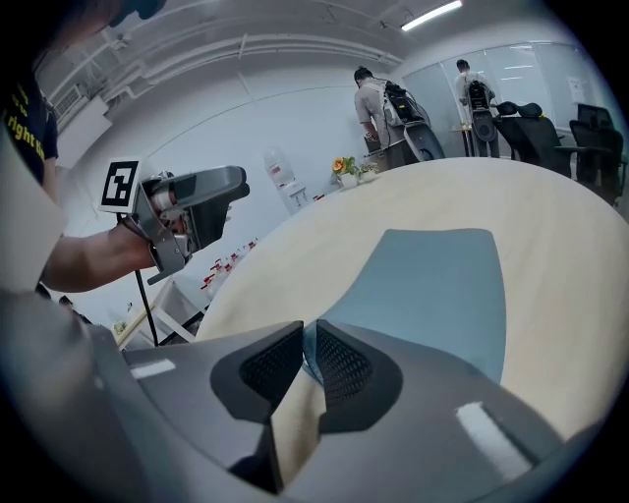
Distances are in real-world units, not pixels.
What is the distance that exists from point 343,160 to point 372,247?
0.485 metres

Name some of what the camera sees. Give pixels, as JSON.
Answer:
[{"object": "notebook", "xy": [432, 286]}]

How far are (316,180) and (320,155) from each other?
0.387 metres

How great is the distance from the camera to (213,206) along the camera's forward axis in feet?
0.633

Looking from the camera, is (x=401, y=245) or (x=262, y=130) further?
(x=262, y=130)

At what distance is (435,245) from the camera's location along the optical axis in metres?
0.148

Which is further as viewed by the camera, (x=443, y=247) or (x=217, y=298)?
(x=217, y=298)

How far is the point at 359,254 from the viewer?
223mm

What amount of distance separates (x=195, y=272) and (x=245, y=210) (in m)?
1.053

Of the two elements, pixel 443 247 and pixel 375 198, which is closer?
pixel 443 247

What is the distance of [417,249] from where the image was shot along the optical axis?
0.160 metres

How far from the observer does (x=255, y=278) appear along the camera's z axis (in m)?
0.314

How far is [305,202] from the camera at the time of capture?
71.59 inches

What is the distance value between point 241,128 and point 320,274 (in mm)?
2178

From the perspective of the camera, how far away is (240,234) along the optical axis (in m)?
1.801

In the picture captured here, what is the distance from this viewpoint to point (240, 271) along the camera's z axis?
39.2 centimetres

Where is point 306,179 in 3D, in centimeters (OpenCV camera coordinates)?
(-11.0, -99.4, 199.3)

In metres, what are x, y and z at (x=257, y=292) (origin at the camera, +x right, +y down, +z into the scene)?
(-0.105, 0.081, 0.262)
